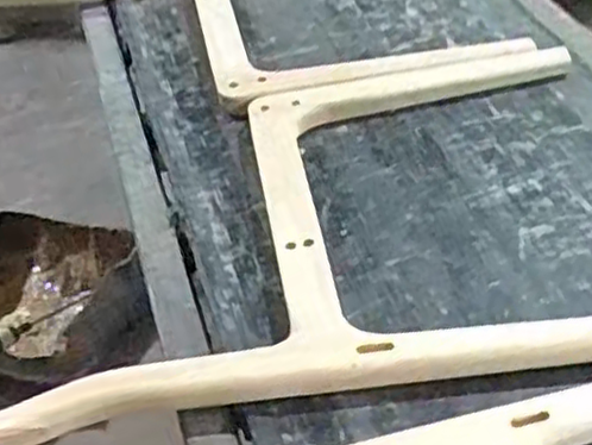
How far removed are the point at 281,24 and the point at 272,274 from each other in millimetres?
566

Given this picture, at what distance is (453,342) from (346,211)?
25.4cm

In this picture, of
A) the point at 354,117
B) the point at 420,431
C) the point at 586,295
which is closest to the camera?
the point at 420,431

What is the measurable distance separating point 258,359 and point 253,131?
40.1 cm

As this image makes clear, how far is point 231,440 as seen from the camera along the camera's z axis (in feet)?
2.44

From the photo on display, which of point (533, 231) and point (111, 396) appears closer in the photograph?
point (111, 396)

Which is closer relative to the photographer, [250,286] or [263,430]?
[263,430]

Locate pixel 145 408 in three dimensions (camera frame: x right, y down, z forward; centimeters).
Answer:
(-13.6, 16.9, 75.8)

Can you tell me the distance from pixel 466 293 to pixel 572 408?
0.19 metres

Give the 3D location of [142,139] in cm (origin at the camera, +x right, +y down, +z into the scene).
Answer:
(-19.8, -10.6, 110.6)

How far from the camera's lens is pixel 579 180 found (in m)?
0.95

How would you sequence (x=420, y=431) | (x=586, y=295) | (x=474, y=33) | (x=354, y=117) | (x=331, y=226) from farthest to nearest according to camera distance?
1. (x=474, y=33)
2. (x=354, y=117)
3. (x=331, y=226)
4. (x=586, y=295)
5. (x=420, y=431)

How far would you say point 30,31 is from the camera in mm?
2668

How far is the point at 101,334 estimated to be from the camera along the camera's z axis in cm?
170.2

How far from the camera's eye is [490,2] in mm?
1257

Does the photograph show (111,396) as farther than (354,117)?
No

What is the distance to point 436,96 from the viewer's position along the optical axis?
1109 mm

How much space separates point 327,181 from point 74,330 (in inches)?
36.40

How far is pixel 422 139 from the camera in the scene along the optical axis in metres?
1.05

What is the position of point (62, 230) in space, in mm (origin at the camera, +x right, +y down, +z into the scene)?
(-518, 19, 1902)

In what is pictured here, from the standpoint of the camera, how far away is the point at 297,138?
1061 mm

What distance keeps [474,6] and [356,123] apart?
334mm

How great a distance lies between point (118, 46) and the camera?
134.6 centimetres
